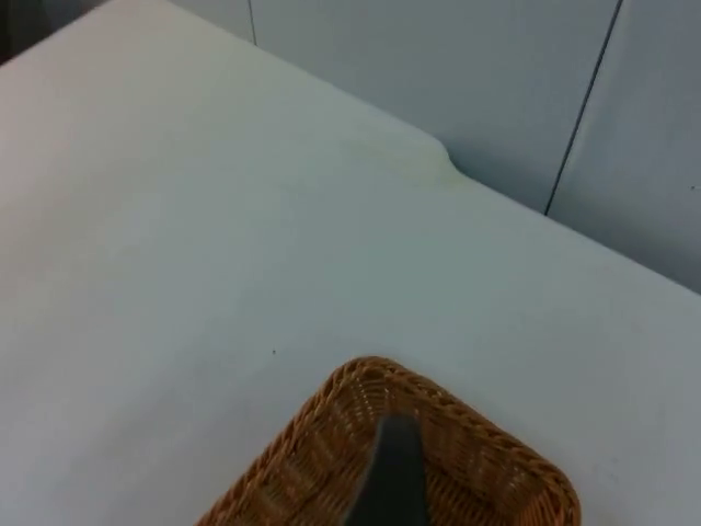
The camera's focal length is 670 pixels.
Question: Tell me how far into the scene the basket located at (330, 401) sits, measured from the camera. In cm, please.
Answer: 48.6

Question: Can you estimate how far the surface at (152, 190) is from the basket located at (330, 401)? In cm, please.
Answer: 33.0

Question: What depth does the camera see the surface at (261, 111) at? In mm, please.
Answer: 757

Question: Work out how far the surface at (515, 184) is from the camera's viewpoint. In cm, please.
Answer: 70.7

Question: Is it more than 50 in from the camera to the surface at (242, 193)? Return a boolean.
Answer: false

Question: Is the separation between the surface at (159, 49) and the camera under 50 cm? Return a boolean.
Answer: false

